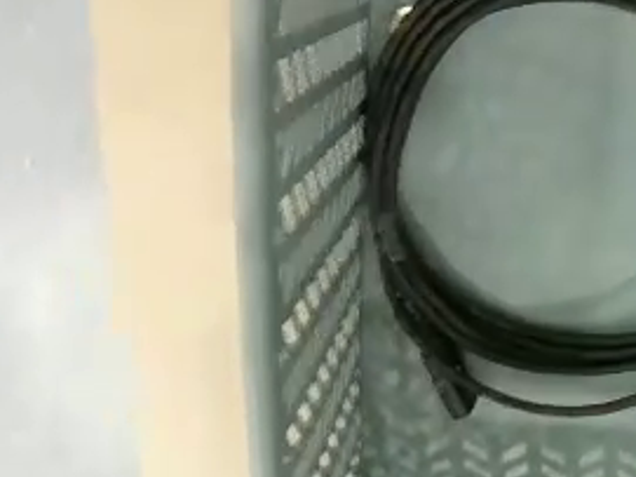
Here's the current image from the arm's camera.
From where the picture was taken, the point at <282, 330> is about 8.8 in away.
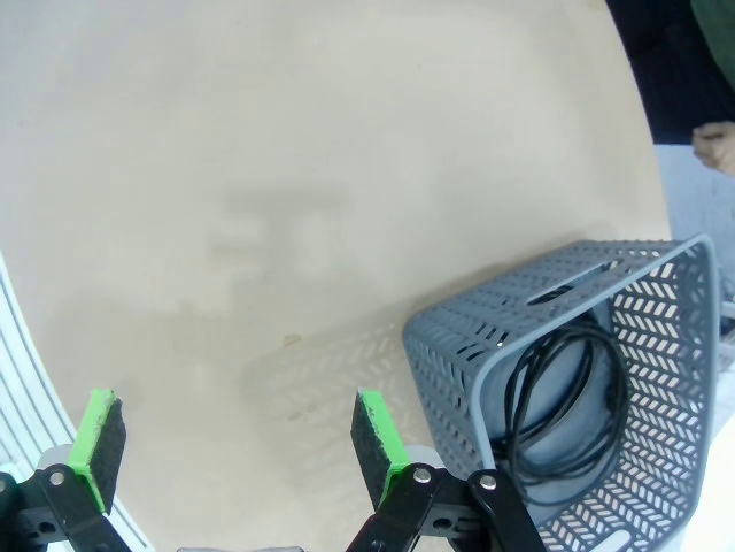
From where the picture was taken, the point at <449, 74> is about 10.4 in away.
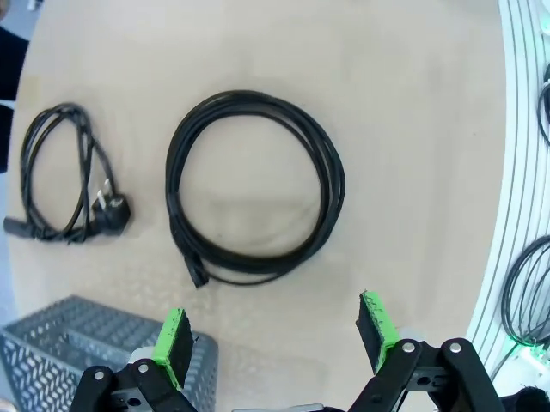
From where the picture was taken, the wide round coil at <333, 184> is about 10.5 in away.
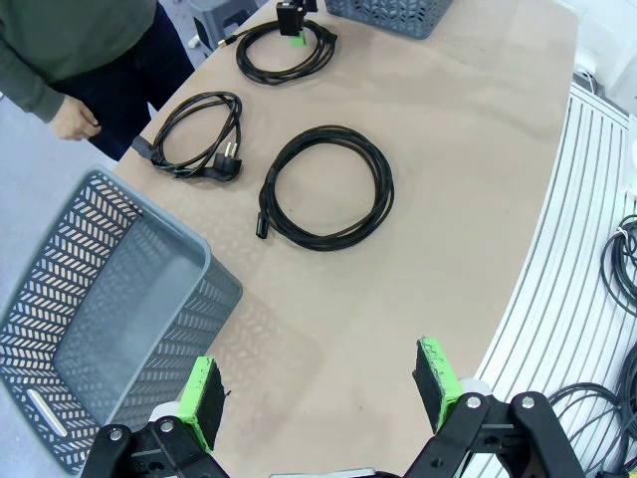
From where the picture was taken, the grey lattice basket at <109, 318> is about 16.7 in away.
